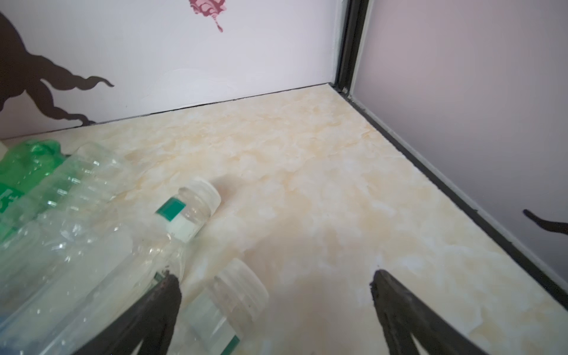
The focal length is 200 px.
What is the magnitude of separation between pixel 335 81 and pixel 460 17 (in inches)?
10.41

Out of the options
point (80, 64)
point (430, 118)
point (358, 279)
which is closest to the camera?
point (358, 279)

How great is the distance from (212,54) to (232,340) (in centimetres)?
43.3

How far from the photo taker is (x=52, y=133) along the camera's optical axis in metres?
0.36

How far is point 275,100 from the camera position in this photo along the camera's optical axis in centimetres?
40.6

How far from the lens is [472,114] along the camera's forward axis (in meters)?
0.25

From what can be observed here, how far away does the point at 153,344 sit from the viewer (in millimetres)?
79

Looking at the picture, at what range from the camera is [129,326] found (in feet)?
0.21

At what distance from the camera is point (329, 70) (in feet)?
1.58

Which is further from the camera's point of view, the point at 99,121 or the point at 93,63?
the point at 99,121

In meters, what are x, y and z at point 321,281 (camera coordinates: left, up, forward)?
(-0.040, -0.093, 0.176)

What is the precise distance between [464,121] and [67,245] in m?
0.44

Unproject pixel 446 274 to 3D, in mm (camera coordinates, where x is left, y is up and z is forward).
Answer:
(-150, -87, 174)

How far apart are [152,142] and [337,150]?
0.29 meters

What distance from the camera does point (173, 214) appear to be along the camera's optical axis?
17.1cm

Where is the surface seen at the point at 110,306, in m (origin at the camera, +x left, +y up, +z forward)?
(0.104, -0.082, 0.126)

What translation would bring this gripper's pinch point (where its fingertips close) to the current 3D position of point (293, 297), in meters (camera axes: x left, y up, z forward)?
(-0.016, -0.051, 0.074)

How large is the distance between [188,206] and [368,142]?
0.26 m

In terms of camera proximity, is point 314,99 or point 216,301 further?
point 314,99

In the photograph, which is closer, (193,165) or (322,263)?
(322,263)

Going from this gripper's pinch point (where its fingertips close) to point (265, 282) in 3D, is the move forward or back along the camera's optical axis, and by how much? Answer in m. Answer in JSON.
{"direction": "forward", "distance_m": 0.082}

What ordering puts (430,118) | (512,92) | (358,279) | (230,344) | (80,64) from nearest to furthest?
1. (230,344)
2. (358,279)
3. (512,92)
4. (430,118)
5. (80,64)

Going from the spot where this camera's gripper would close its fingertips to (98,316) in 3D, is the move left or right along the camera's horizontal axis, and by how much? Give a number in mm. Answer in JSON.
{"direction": "left", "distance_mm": 107}

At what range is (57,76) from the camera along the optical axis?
360 mm

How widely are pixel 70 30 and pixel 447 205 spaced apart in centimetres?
59.6

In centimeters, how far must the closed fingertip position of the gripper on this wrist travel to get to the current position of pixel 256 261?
10.2

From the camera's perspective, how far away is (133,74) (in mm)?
386
